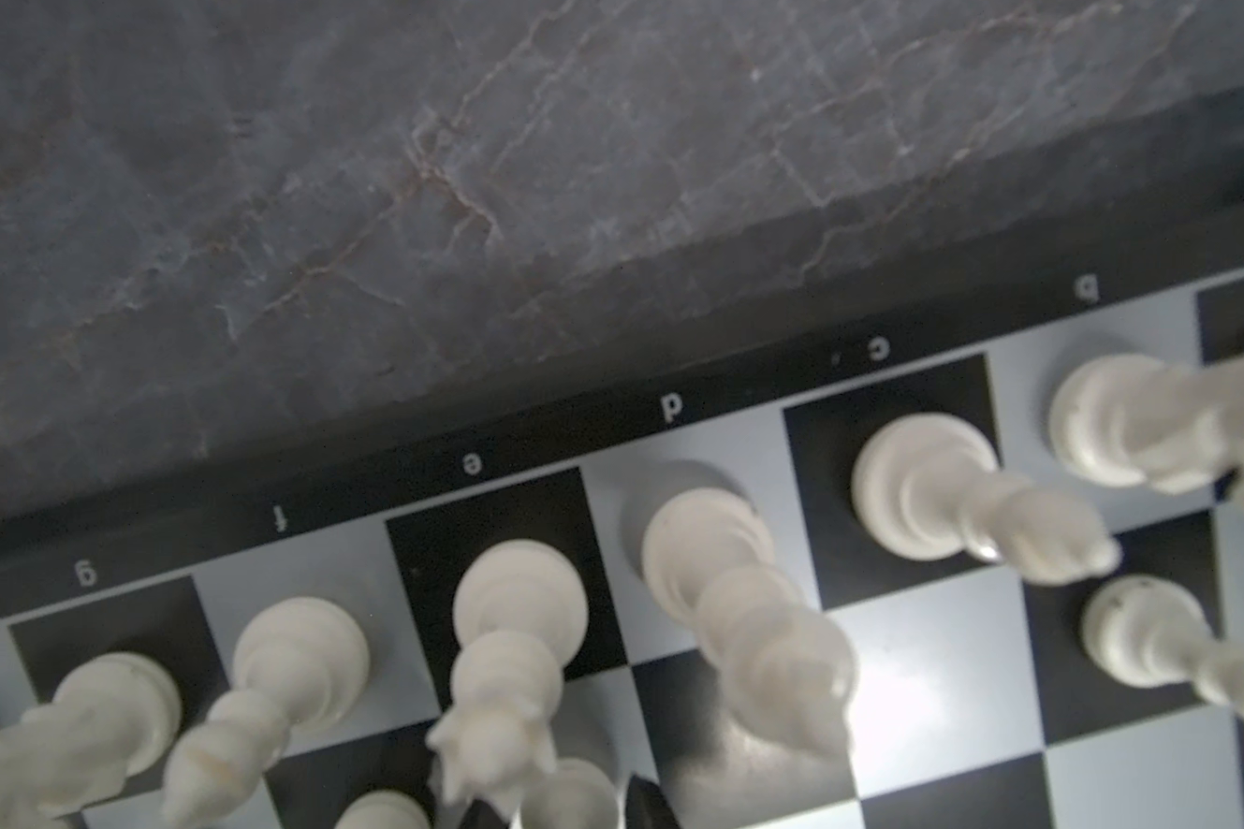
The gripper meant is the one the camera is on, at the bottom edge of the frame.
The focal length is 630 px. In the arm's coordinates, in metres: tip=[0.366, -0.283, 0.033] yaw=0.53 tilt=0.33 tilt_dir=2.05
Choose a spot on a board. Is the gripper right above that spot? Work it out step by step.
Board: pixel (1136, 813)
Spot straight below the gripper: (566, 814)
Gap right in the picture ≈ 0.096 m
Gap up in the picture ≈ -0.008 m
Picture right, in the arm's axes = (cos(yaw), sin(yaw)) = (cos(0.53), sin(0.53)) = (0.863, 0.506)
Picture up, in the arm's axes = (-sin(yaw), cos(yaw)) = (-0.506, 0.863)
Move = gap right × picture right + gap up × picture up = 0.096 × (0.863, 0.506) + (-0.008) × (-0.506, 0.863) = (0.087, 0.042) m
Goal = tip + move = (0.366, -0.283) + (0.087, 0.042) = (0.453, -0.241) m
Length of the move = √(0.087² + 0.042²) = 0.097 m
Lined up (within 0.02 m)? 0.097 ≥ 0.02, so no
